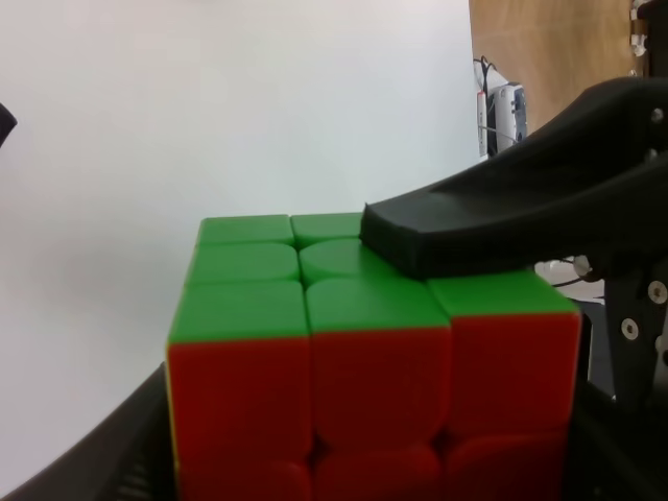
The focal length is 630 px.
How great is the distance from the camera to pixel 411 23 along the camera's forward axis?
2.229 feet

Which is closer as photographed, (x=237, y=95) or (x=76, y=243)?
(x=76, y=243)

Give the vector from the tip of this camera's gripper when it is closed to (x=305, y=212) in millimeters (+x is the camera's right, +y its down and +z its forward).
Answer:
(-31, -62, 429)

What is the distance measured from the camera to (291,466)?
0.083 m

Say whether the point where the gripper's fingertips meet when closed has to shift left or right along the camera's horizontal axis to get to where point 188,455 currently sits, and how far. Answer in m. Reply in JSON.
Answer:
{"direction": "left", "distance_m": 0.023}

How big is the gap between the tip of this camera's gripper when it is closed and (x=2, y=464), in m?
0.298

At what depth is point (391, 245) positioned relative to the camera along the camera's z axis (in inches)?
3.94

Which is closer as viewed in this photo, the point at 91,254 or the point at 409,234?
the point at 409,234

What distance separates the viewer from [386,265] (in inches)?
3.95

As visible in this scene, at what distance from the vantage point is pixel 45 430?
14.18 inches

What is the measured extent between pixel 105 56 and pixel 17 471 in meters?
0.239

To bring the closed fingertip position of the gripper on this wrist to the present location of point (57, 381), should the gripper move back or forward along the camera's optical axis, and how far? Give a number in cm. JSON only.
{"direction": "forward", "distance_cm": 24.5}

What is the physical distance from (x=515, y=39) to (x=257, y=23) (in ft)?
8.089

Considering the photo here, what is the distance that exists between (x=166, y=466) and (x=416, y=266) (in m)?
0.044

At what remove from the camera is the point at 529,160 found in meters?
0.118

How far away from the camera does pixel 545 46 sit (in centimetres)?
297.1

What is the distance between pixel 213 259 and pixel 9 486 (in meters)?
0.313

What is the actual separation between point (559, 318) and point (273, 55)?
1.500ft

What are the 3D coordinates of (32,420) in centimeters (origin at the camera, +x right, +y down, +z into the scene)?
(-16.7, 9.3, 35.3)

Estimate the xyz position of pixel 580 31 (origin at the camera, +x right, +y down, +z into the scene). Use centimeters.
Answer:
(124.7, -112.7, 329.3)

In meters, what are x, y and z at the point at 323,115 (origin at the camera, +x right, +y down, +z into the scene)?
(-0.013, -0.120, 0.561)

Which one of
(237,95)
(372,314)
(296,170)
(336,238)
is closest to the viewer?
(372,314)

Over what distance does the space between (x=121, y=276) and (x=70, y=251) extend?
0.126ft

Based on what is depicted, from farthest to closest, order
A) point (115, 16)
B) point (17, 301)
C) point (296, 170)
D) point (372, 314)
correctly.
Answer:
point (296, 170) > point (115, 16) > point (17, 301) > point (372, 314)

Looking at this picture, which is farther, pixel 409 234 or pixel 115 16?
pixel 115 16

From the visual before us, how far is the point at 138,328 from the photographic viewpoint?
40.9cm

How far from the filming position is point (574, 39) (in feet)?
10.699
